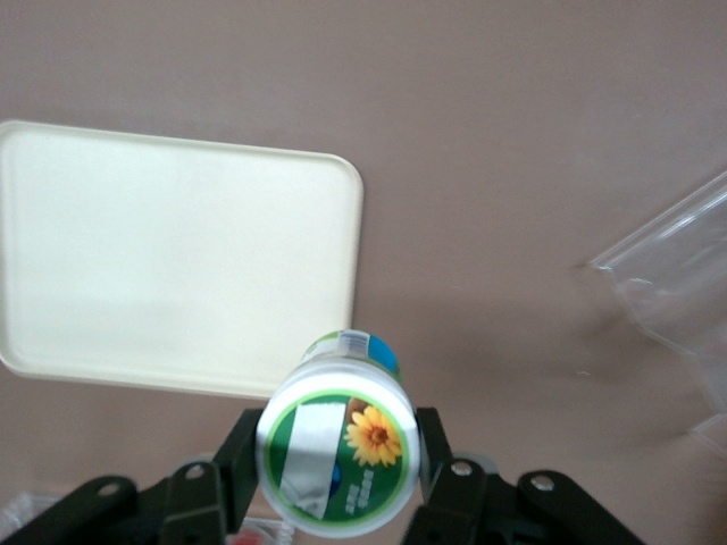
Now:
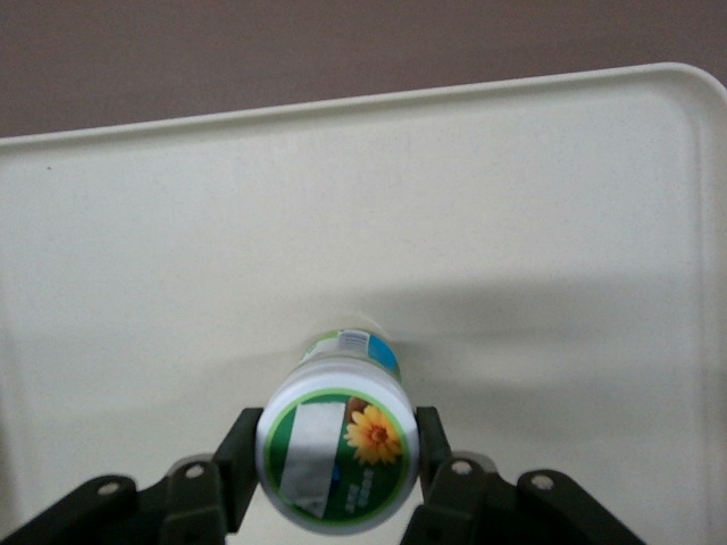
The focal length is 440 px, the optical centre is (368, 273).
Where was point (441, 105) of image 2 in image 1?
[241, 154]
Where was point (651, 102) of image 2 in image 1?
[337, 172]
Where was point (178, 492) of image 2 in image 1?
on the gripper
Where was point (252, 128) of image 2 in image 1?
[151, 146]
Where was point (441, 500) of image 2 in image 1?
on the gripper
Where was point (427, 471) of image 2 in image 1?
on the gripper
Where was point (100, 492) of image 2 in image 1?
on the gripper
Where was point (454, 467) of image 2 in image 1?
on the gripper
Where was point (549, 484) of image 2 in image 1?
on the gripper
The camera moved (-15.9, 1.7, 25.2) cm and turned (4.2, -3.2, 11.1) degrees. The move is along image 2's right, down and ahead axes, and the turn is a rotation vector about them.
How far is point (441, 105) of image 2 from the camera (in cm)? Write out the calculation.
Same point in image 1: (241, 154)
Lens distortion: small
Corrected for the turn = (241, 154) rotated by (-4.2, 3.2, -11.1) degrees = (252, 213)
Parallax in x = 252 − 441 = -189 px
Pixels from centre = 252 − 368 = -116 px
Depth = (focal length × move right − pixels from centre × move ahead) / parallax = (440 × (-15.9) − (-116) × 25.2) / (-189) = (-6996 − (-2923.2)) / (-189) = -4072.8 / (-189) = 21.5 cm
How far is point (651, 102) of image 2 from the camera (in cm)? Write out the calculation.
Same point in image 1: (337, 172)
Lens distortion: small
Corrected for the turn = (337, 172) rotated by (-4.2, 3.2, -11.1) degrees = (346, 211)
Parallax in x = 346 − 651 = -305 px
Pixels from centre = 346 − 368 = -22 px
Depth = (focal length × move right − pixels from centre × move ahead) / parallax = (440 × (-15.9) − (-22) × 25.2) / (-305) = (-6996 − (-554.4)) / (-305) = -6441.6 / (-305) = 21.1 cm
